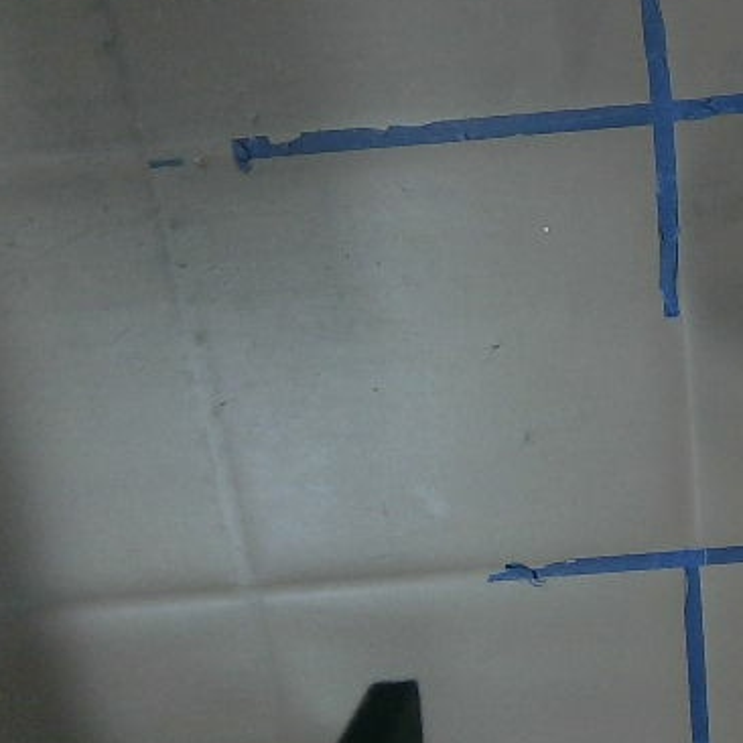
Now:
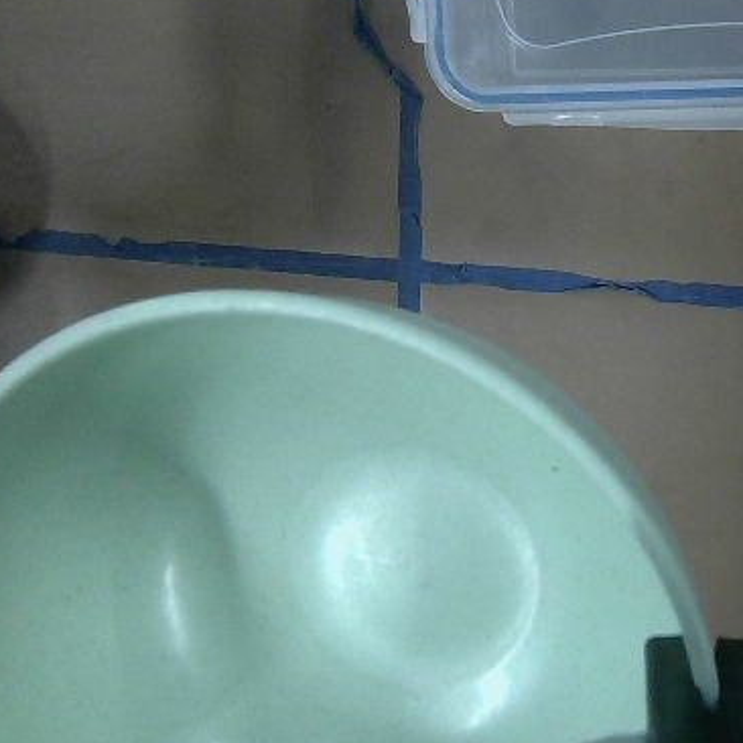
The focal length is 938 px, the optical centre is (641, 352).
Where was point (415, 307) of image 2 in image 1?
[670, 146]
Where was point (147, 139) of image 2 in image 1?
[402, 26]
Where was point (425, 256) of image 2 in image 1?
[675, 96]
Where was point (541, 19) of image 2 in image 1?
out of view
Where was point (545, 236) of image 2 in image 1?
out of view
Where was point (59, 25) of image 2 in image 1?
out of view
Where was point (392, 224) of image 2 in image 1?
[642, 70]
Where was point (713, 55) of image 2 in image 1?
out of view
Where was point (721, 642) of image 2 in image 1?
on the gripper
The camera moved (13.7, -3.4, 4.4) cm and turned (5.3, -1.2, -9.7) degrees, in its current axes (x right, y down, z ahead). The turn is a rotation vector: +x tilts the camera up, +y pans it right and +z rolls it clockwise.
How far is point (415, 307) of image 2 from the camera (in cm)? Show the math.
In image 1: (670, 146)
Lens distortion: small
Without the rotation = (670, 146) rotated by (-5.3, 1.2, 9.7) degrees = (716, 244)
Parallax in x = 716 - 415 = 301 px
Pixels from centre = 716 - 641 = 75 px
Depth = (focal length * move right - pixels from centre * move ahead) / parallax = (938 * 13.7 - 75 * 4.4) / 301 = (12850.6 - 330) / 301 = 12520.6 / 301 = 41.6 cm
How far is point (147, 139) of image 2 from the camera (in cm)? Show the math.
In image 1: (402, 26)
Lens distortion: small
Without the rotation = (402, 26) rotated by (-5.3, 1.2, 9.7) degrees = (478, 89)
Parallax in x = 478 - 147 = 331 px
Pixels from centre = 478 - 641 = -163 px
Depth = (focal length * move right - pixels from centre * move ahead) / parallax = (938 * 13.7 - (-163) * 4.4) / 331 = (12850.6 - (-717.2)) / 331 = 13567.8 / 331 = 41.0 cm
